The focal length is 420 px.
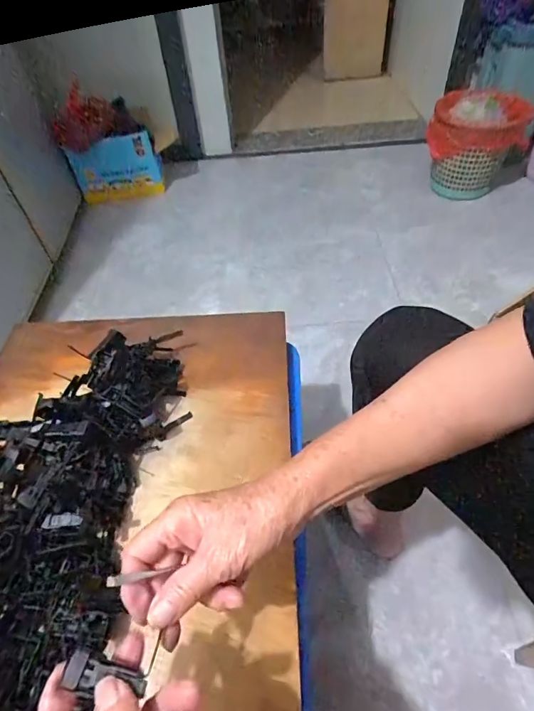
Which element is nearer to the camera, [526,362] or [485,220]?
[526,362]

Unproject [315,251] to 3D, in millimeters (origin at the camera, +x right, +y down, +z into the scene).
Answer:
(141, -302, 1219)

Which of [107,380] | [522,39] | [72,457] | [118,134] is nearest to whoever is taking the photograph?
[72,457]

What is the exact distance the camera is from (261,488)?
0.286 m

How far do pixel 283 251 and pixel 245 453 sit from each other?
904 millimetres

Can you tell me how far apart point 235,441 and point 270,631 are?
185 mm

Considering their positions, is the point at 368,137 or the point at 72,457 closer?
the point at 72,457

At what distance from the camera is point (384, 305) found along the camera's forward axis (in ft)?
3.448

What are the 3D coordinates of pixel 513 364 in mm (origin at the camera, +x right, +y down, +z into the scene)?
(177, 6, 302)

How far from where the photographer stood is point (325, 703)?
0.579 meters

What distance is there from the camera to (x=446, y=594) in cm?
62.6

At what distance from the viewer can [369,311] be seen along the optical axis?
40.95 inches

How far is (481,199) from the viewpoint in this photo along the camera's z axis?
1.275 m

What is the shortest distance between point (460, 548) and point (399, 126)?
4.758 ft

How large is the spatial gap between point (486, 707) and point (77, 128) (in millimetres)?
1522

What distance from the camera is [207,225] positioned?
1.357 m

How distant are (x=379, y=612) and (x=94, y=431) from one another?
0.494 meters

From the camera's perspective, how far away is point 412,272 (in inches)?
42.69

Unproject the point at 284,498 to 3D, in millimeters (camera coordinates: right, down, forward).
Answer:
(12, 95, 280)

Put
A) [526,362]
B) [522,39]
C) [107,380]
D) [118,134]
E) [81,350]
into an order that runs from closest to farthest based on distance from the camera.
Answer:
[526,362], [107,380], [81,350], [522,39], [118,134]

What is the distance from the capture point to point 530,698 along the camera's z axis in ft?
1.837

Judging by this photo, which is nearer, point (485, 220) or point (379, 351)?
point (379, 351)

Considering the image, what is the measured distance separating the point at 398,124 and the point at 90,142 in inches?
41.55
